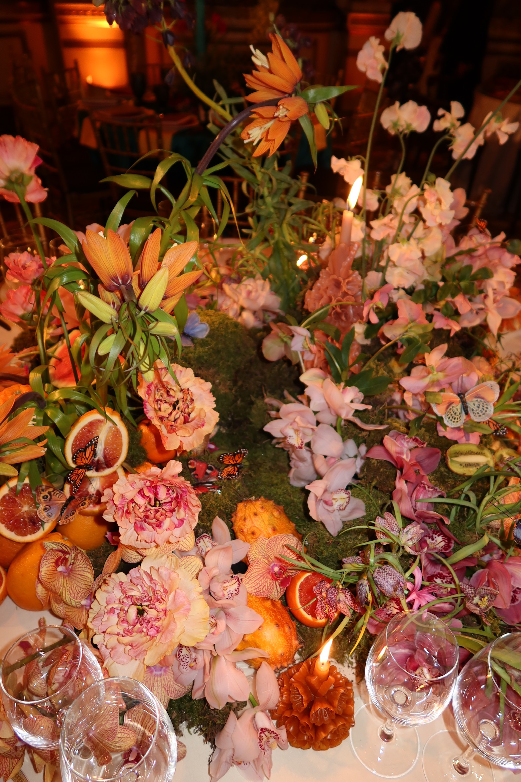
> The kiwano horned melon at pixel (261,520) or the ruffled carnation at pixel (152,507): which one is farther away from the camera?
From the camera's viewpoint, the farther of the kiwano horned melon at pixel (261,520) and the ruffled carnation at pixel (152,507) is the kiwano horned melon.
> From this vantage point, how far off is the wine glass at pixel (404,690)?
The range from the camera to the wine glass at pixel (404,690) is 634 mm.
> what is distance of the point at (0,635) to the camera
Seen from the camera, the point at (0,635) lies at a depth of 727 mm.
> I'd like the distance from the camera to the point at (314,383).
The photo places the point at (314,383) at a depth of 746 mm.
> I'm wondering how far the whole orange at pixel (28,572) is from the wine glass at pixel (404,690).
From the wine glass at pixel (404,690) to the whole orange at pixel (28,572) it is 368 mm.
